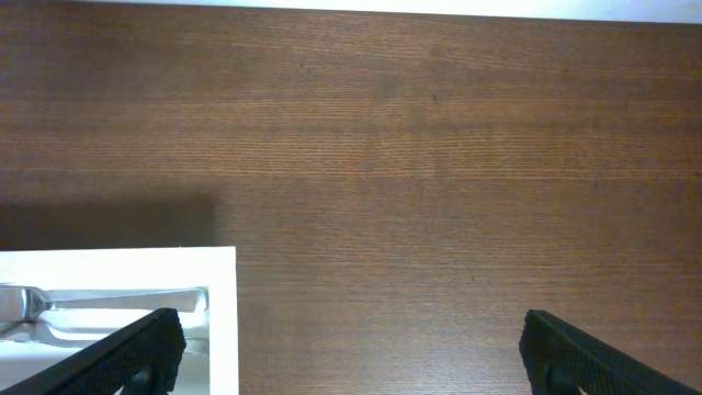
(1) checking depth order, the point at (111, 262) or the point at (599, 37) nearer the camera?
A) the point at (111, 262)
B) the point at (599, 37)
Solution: A)
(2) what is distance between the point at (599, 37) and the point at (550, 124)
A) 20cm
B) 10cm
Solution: B)
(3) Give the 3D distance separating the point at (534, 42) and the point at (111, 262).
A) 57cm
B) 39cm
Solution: B)
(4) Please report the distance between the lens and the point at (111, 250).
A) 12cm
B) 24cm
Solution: B)
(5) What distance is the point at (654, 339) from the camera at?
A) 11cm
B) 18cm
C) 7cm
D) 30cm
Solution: D)
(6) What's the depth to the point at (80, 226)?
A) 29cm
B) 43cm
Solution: A)
